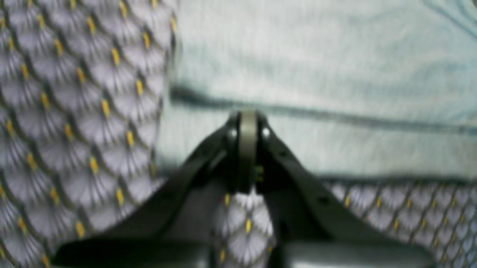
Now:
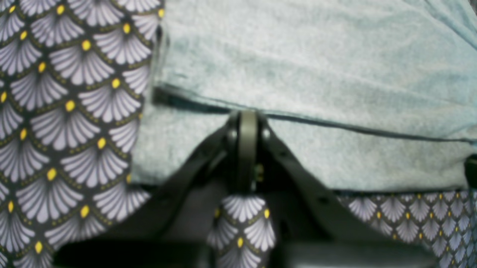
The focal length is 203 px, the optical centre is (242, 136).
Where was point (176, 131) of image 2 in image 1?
[190, 124]
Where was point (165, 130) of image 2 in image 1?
[180, 123]
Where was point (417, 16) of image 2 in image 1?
[412, 8]
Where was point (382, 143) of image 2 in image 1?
[379, 132]
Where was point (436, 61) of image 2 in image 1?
[432, 51]
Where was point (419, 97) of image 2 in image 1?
[415, 87]
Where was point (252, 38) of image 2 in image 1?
[253, 39]
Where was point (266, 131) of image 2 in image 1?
on the gripper
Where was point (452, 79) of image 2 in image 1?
[450, 67]
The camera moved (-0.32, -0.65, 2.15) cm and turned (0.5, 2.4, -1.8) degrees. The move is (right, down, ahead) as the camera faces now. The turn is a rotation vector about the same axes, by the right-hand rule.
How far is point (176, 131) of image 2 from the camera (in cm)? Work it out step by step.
In image 1: (190, 124)
Lens distortion: small
Without the rotation = (190, 124) rotated by (-0.5, -2.4, 1.8) degrees = (181, 124)
Parallax in y = 124 − 131 = -7 px, too small to triangulate
Estimated depth ≈ 13.8 cm
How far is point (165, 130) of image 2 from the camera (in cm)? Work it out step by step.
In image 1: (180, 123)
Lens distortion: small
Without the rotation = (180, 123) rotated by (-0.5, -2.4, 1.8) degrees = (171, 123)
Parallax in y = 123 − 130 = -7 px, too small to triangulate
Estimated depth ≈ 13.5 cm
